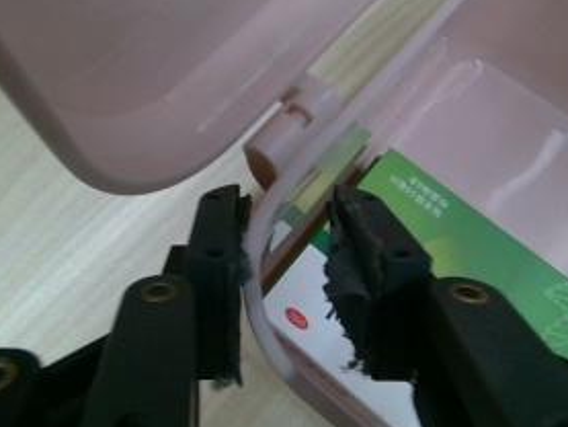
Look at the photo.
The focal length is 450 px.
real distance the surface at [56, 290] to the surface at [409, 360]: 162 mm
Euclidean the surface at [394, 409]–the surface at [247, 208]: 107 mm
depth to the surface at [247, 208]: 106 mm
